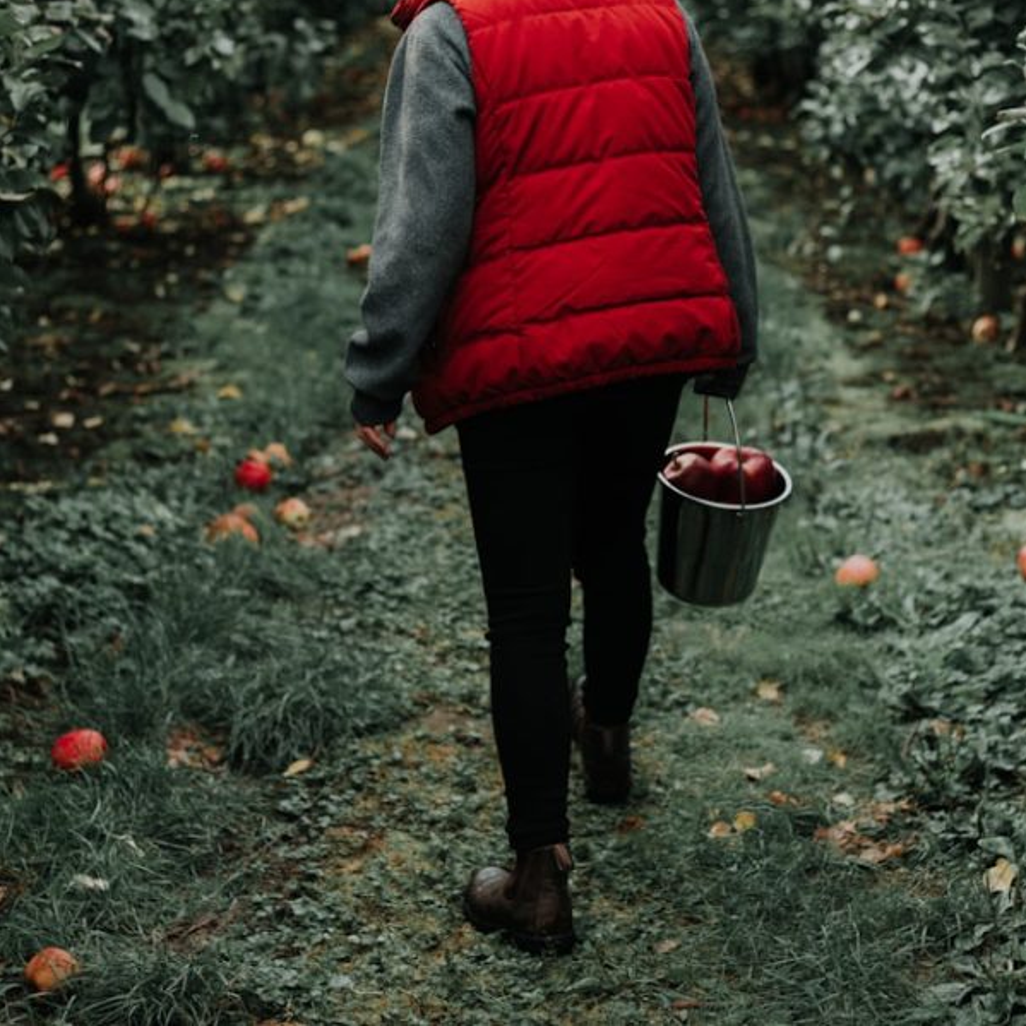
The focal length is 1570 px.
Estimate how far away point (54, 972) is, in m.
2.65
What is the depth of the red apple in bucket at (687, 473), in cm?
321.1
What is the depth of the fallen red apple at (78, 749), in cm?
325.6
